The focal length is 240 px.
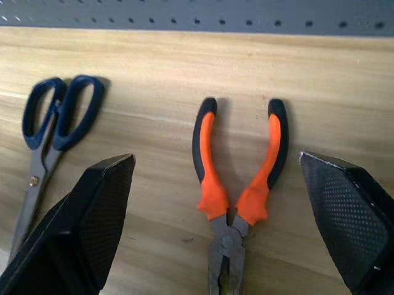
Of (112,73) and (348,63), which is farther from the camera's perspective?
(112,73)

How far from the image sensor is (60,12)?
0.269 metres

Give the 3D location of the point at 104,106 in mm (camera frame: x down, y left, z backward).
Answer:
(-38, 86, -229)

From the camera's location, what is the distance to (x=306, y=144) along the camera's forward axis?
0.558ft

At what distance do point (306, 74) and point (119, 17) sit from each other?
0.626 feet

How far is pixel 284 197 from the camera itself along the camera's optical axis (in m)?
0.160

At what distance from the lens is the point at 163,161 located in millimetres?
194

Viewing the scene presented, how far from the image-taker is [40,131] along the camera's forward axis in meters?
0.225

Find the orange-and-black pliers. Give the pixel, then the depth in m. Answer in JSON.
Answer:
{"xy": [253, 201], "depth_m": 0.149}

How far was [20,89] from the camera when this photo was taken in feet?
0.889

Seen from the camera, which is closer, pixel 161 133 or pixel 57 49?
pixel 161 133

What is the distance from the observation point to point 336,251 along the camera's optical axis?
75 millimetres

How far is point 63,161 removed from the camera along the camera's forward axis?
0.715 feet

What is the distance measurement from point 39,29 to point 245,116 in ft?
0.949

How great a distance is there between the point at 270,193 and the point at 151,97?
13.2 centimetres

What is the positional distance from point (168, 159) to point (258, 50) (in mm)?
122

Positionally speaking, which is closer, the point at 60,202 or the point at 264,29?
the point at 60,202

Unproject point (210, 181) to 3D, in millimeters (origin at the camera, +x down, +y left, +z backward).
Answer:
(23, -11, -160)
